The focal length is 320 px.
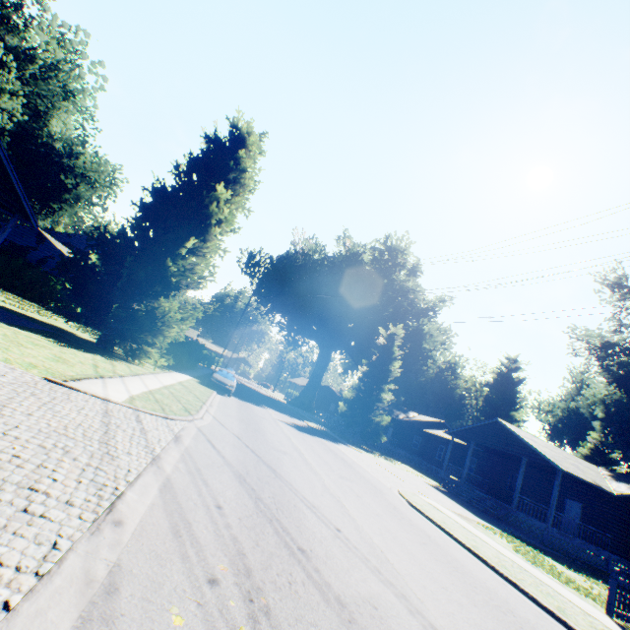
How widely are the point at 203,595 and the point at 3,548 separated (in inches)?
67.2

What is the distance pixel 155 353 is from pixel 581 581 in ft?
74.8

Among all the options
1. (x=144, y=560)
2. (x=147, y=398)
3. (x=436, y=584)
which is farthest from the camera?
(x=147, y=398)

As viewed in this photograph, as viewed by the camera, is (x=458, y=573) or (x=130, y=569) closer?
(x=130, y=569)

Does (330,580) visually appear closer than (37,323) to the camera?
Yes

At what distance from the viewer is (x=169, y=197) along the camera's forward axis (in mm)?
18859

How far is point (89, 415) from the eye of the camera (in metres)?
6.23

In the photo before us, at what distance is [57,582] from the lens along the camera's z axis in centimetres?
246

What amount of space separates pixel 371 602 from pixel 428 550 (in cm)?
435

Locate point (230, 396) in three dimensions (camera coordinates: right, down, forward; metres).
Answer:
(-6.07, 5.85, 22.70)

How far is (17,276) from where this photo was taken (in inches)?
1169

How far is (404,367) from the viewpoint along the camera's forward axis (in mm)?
63469

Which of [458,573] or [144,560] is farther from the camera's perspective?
[458,573]

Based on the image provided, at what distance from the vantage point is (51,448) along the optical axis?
14.2 ft

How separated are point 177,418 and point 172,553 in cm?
632

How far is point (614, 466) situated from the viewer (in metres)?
43.1

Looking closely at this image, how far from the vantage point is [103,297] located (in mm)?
16703

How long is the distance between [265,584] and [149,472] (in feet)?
8.49

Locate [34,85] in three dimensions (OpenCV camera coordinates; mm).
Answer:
(-21199, -17398, 23844)

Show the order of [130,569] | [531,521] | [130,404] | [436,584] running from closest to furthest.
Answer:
[130,569]
[436,584]
[130,404]
[531,521]

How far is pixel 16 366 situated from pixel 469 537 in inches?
558

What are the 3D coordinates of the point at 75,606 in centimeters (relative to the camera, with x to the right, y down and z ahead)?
(-178, 216, 233)

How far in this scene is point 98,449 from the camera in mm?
5008
